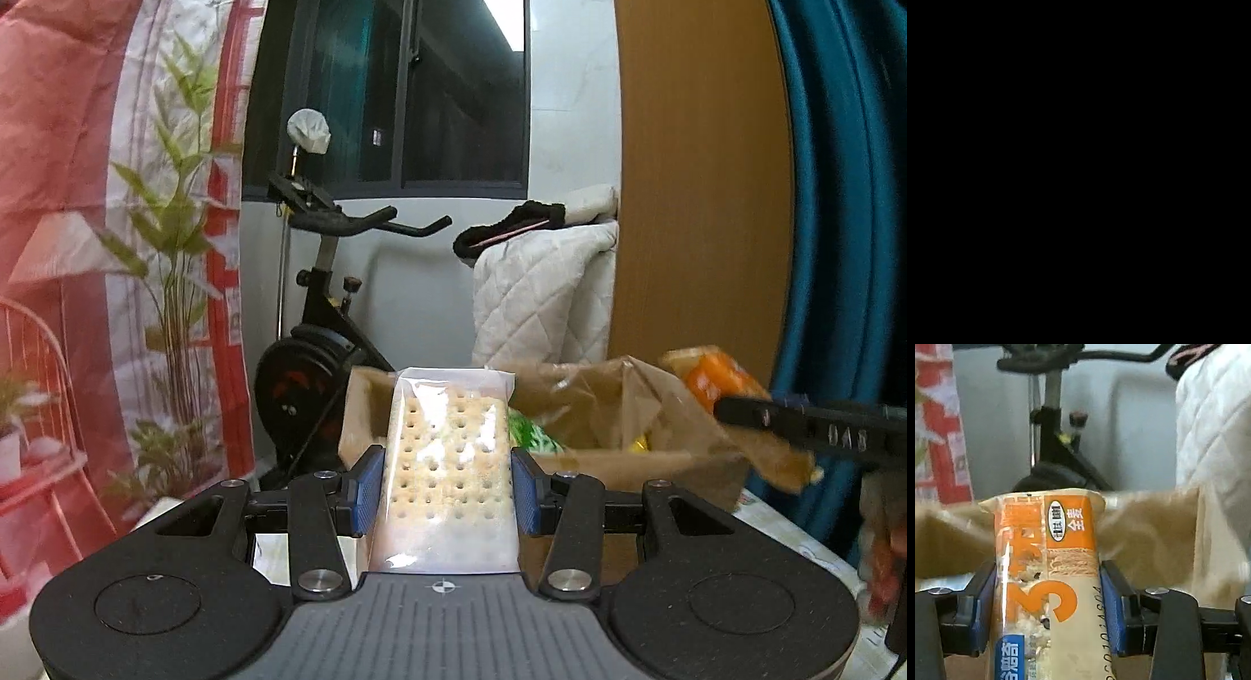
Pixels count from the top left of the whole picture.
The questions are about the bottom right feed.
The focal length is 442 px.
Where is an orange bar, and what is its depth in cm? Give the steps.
Position in the image: (1049, 587)
Endpoints: (997, 592), (1100, 591)
Apparent size = sqrt((1100 - 997)**2 + (592 - 591)**2) = 103 px
Actual size ~ 2.8 cm
Distance = focal length * actual size / apparent size = 442 * 2.8 / 103 = 12.0 cm
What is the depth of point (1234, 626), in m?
0.083
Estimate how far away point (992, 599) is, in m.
0.112
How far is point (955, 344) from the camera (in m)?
1.587
